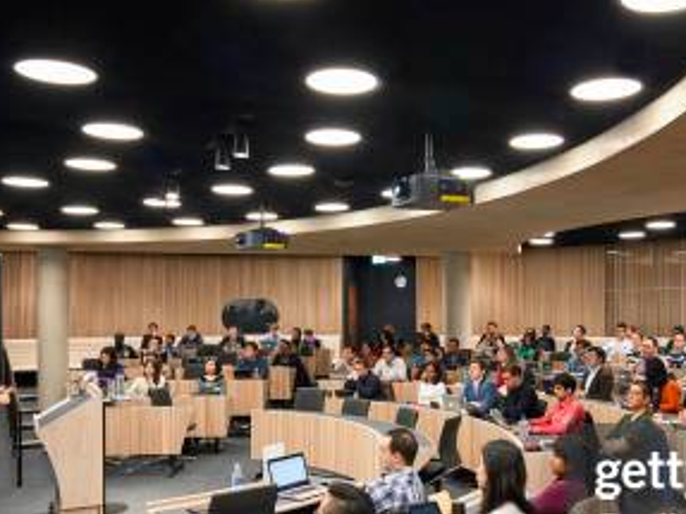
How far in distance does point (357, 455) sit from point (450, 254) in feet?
29.8

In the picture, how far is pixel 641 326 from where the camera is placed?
1780 cm

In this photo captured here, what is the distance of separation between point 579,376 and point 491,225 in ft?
9.57

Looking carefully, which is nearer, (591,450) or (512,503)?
(512,503)

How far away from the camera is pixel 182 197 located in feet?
36.2

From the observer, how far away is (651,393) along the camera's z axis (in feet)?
28.2

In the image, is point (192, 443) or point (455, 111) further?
point (192, 443)

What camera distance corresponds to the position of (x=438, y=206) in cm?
637

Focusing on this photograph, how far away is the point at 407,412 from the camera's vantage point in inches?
334

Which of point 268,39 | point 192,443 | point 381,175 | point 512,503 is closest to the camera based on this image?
point 512,503

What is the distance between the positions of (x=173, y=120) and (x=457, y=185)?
244 centimetres

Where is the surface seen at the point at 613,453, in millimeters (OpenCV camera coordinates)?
(2461, 1784, 6451)

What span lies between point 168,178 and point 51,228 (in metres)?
6.66

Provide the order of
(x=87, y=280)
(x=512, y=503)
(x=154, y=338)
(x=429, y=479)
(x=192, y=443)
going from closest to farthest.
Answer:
1. (x=512, y=503)
2. (x=429, y=479)
3. (x=192, y=443)
4. (x=154, y=338)
5. (x=87, y=280)

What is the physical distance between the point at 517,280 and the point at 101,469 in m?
15.7

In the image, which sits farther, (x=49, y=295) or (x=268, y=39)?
(x=49, y=295)

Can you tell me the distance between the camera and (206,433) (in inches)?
428

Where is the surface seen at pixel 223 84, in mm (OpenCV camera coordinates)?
(-809, -1187, 5552)

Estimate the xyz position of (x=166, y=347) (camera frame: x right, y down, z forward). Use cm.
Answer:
(-371, 199, 1649)

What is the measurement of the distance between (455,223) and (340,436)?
15.4 ft

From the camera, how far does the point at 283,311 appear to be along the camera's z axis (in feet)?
67.4

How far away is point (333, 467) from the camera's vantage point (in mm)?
8526

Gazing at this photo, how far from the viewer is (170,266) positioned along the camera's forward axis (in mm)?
19958
